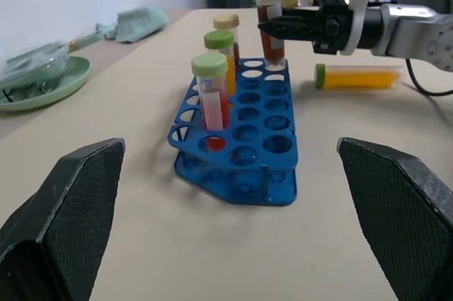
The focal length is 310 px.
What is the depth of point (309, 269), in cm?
22.4
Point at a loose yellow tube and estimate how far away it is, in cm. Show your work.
Pixel: (359, 76)
Endpoints: (315, 76), (401, 76)
Apparent size = 401 - 315 = 86 px
True size ≈ 11.4 cm
Distance from the camera = focal length · true size / apparent size = 310 · 11.4 / 86 = 41.1 cm
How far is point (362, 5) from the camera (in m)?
0.338
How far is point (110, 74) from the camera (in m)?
0.597
